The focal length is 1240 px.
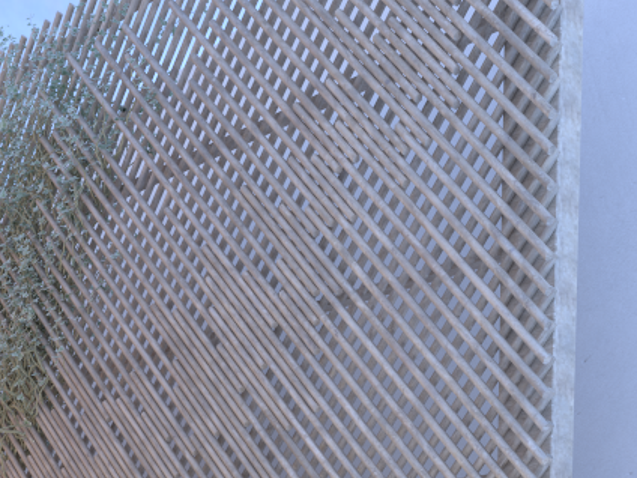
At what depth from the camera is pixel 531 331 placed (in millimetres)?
4738

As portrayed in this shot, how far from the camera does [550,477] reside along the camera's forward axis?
4523 mm

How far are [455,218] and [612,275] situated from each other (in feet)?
3.51

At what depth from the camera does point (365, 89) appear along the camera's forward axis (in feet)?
18.9

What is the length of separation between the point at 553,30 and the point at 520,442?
1.34m

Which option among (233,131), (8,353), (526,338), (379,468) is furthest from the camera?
(8,353)

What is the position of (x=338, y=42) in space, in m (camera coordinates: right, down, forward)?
(0.09, -0.67, 5.67)

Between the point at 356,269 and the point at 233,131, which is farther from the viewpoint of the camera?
the point at 233,131

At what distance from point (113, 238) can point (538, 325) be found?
2.59m

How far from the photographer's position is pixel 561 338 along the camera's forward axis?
15.4ft

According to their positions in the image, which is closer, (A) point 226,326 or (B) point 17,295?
(A) point 226,326

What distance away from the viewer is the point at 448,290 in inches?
198

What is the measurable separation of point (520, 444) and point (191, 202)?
2.25 metres

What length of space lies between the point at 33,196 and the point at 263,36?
1.72 meters

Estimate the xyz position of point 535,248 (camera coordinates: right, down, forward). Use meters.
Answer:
(0.74, 0.02, 4.71)

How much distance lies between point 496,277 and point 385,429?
0.68 metres

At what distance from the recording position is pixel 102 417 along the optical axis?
6.50m

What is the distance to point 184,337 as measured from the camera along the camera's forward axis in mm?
6089

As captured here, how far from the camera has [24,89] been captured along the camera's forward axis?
24.7 ft

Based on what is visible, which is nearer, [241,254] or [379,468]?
[379,468]

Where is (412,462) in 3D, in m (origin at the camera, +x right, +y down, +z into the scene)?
(0.35, 0.76, 4.90)

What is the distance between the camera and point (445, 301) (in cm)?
505

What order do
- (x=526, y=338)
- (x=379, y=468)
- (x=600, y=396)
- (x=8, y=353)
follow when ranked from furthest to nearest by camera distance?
1. (x=8, y=353)
2. (x=600, y=396)
3. (x=379, y=468)
4. (x=526, y=338)
